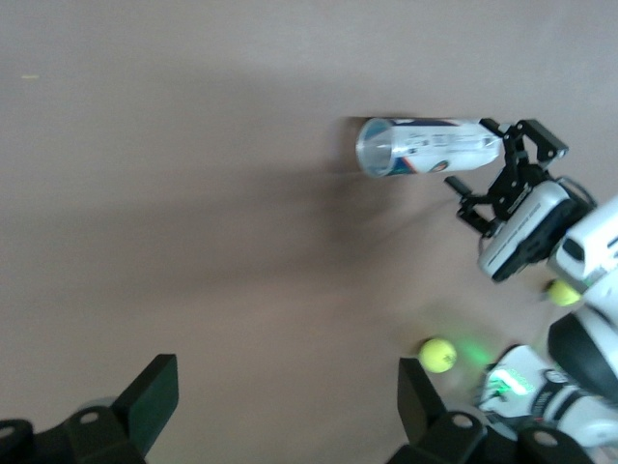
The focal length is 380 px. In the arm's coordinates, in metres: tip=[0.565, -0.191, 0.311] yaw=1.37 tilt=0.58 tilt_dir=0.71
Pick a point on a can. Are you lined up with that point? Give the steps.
Can: at (393, 147)
Where the gripper would land: (171, 190)
Error right in the picture: about 0.254 m
Error up in the picture: about 0.030 m
Picture right, in the arm's axes = (cos(yaw), sin(yaw)) = (cos(1.37), sin(1.37)) = (0.199, 0.980)
Picture up, in the arm's axes = (-sin(yaw), cos(yaw)) = (-0.980, 0.199)
Move = error right * picture right + error up * picture up = 0.254 * (0.199, 0.980) + 0.030 * (-0.980, 0.199) = (0.021, 0.255) m
Target = tip + move = (0.565, -0.191) + (0.021, 0.255) = (0.586, 0.064) m
Distance to move = sqrt(0.021^2 + 0.255^2) = 0.256 m
Lined up (within 0.02 m)? 0.256 >= 0.02, so no
